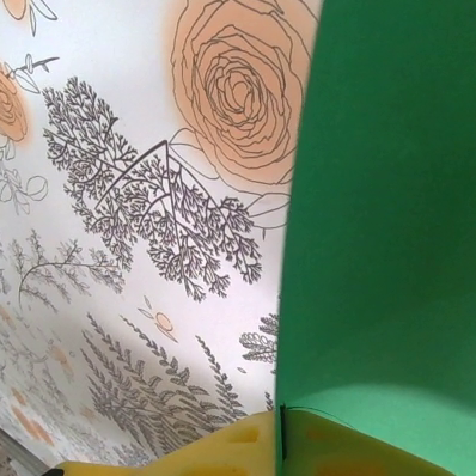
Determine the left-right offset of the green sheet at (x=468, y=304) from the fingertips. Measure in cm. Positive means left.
-3.2
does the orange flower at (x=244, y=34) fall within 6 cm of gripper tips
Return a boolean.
False
